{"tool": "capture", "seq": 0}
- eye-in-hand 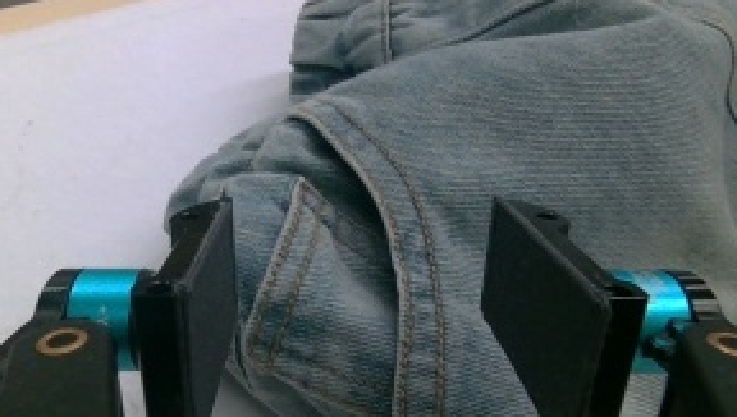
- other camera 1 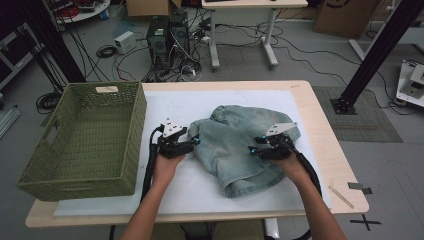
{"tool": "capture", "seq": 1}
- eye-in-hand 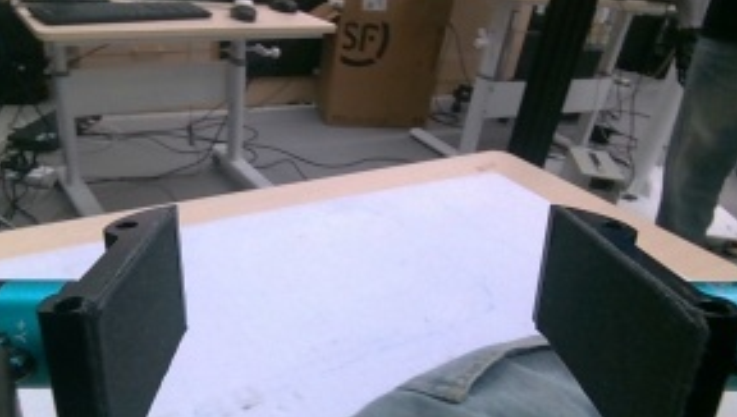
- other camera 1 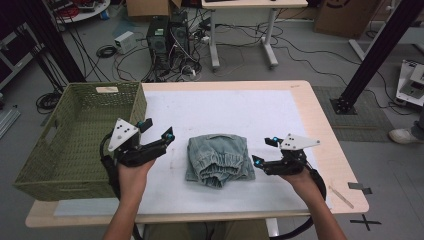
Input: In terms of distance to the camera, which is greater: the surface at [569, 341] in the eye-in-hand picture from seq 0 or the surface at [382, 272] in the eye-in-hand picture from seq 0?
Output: The surface at [382, 272] in the eye-in-hand picture from seq 0
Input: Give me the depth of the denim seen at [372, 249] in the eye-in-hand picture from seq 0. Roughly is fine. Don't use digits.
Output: Fifteen centimetres
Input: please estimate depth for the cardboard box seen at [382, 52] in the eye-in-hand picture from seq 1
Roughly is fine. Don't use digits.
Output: Two hundred sixty-nine centimetres
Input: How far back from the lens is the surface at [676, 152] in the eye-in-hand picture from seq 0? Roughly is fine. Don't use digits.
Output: Seventeen centimetres
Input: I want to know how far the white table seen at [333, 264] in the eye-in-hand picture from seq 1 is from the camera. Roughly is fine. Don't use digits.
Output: Forty-six centimetres
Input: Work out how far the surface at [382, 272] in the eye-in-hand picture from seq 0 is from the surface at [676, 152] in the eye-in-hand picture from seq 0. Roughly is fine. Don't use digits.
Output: Nine centimetres
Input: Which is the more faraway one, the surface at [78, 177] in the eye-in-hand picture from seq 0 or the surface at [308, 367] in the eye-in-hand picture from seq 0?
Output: The surface at [78, 177] in the eye-in-hand picture from seq 0
